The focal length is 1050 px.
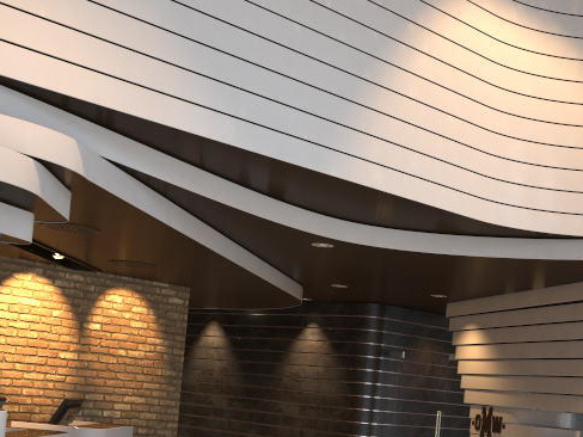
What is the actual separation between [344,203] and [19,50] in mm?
3169

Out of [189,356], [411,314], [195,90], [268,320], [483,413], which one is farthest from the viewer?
[189,356]

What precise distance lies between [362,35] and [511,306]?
16.3ft

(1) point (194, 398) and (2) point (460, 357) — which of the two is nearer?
(2) point (460, 357)

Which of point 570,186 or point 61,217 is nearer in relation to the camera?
point 61,217

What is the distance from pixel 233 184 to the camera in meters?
7.72

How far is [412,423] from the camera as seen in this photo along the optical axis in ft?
44.9

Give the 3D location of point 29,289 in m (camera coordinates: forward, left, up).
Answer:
(11.17, 2.73, -0.75)

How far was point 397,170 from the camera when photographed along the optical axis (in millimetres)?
7670

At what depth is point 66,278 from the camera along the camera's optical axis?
37.7ft

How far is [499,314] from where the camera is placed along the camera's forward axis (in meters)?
11.9

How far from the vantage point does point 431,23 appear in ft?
26.2

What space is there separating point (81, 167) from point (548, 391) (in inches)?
253

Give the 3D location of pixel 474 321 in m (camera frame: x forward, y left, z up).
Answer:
(12.54, -2.20, -1.23)

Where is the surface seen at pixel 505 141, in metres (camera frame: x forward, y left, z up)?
(8.51, -1.71, 0.61)

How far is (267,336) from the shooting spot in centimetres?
1549

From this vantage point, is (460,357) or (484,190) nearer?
(484,190)

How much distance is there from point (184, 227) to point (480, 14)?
2.81 meters

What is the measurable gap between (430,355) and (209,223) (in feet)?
19.2

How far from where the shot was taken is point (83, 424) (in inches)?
427

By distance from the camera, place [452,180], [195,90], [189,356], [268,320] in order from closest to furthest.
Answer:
1. [195,90]
2. [452,180]
3. [268,320]
4. [189,356]

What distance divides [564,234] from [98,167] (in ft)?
13.2

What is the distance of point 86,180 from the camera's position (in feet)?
20.5
